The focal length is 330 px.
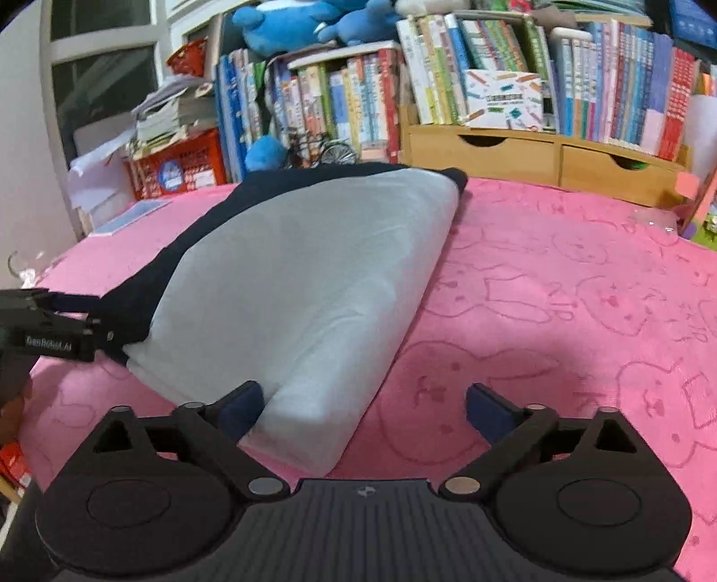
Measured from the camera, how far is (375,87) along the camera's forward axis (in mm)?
470

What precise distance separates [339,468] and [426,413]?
0.05m

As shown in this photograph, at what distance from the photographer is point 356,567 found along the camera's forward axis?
38 millimetres

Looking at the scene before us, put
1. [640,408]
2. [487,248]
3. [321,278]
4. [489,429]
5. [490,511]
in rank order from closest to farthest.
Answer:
[490,511], [489,429], [640,408], [321,278], [487,248]

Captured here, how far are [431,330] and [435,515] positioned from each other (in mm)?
155

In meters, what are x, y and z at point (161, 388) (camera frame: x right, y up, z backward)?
(-0.121, -0.047, -0.170)

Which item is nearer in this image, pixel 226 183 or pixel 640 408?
pixel 640 408

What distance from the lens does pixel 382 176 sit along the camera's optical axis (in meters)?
0.28

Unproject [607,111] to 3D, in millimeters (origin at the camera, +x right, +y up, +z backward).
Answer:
(368, 301, -342)

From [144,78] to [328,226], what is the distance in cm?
97.7

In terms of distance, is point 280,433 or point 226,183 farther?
point 226,183

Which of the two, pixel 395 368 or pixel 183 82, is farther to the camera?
pixel 183 82

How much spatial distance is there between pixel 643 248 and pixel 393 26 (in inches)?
20.21

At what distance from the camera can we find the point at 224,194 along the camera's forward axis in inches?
22.52

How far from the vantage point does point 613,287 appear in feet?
0.70

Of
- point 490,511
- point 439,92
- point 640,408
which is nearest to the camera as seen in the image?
point 490,511

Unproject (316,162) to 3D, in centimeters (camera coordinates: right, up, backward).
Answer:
(-8.9, 26.7, -56.6)

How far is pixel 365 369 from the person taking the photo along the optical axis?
0.490 feet

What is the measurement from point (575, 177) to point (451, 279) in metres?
0.34

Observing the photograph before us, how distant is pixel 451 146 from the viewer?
451 mm

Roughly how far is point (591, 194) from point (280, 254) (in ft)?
1.46

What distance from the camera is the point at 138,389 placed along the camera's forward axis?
176mm

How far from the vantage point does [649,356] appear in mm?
151
